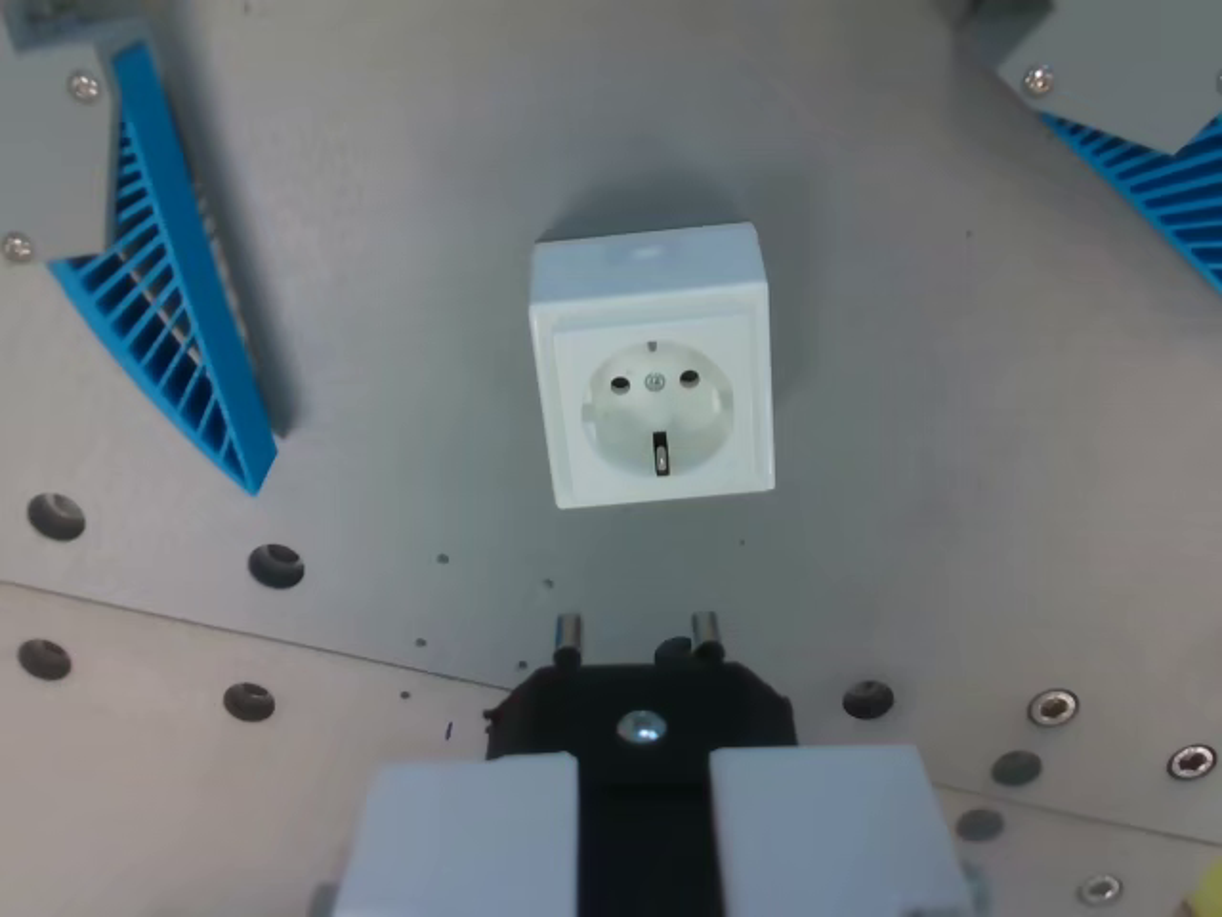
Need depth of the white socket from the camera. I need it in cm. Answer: About 28.7 cm.
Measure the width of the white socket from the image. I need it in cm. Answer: About 5.9 cm.
